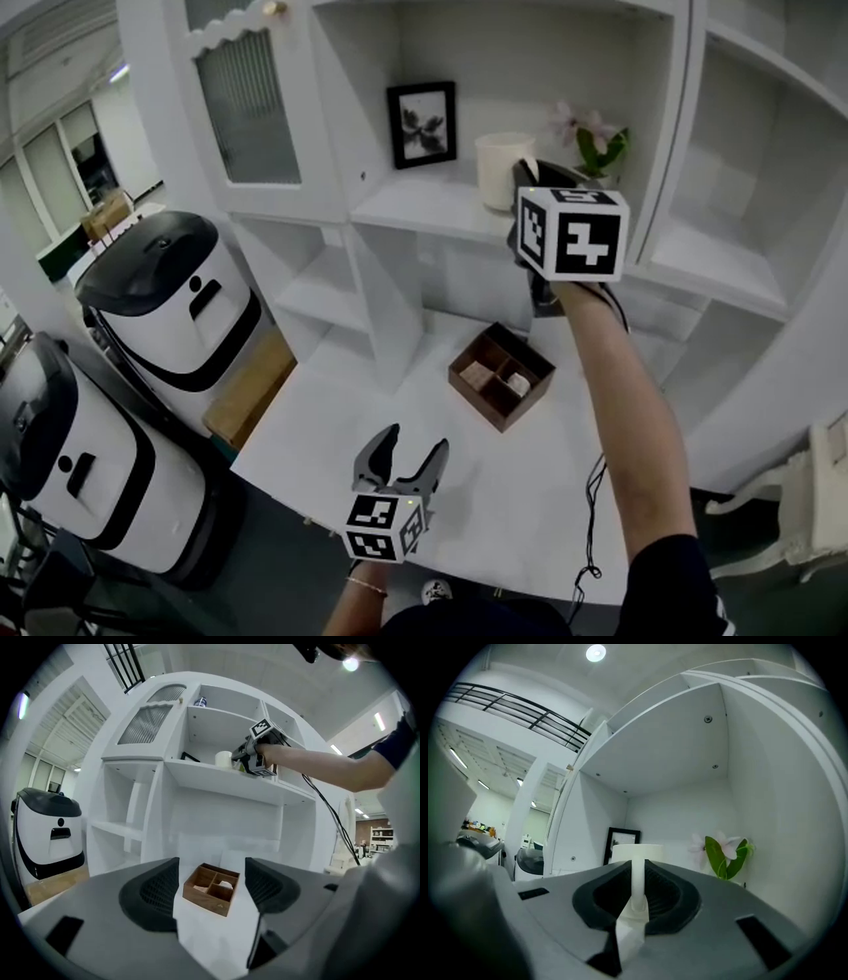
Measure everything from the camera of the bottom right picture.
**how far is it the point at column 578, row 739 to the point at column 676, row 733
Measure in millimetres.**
Roughly 2689 mm.

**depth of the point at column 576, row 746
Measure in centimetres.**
The point at column 576, row 746 sits about 180 cm away.

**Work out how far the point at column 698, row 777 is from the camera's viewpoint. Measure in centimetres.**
Roughly 25 cm from the viewpoint.

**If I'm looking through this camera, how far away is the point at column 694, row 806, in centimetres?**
Depth: 26 cm.

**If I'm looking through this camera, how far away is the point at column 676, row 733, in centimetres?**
About 15 cm from the camera.

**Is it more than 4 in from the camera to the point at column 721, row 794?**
Yes

